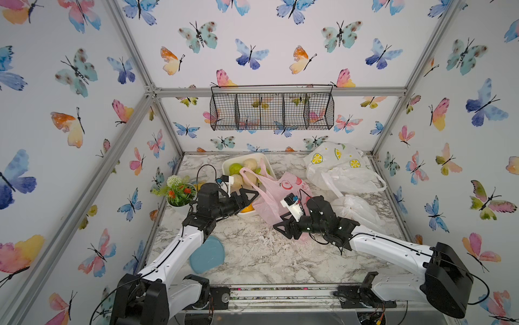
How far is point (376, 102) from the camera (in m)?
1.022
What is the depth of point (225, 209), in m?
0.697
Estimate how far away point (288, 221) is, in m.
0.687
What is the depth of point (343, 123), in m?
1.120
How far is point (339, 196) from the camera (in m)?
0.881
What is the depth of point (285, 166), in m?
1.170
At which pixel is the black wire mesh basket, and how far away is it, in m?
(312, 107), 0.995 m
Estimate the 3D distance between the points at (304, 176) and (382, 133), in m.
0.509
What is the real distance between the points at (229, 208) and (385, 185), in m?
0.844
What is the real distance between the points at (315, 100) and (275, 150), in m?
0.409
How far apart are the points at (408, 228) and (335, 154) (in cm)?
49.6
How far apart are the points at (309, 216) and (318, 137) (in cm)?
63.6
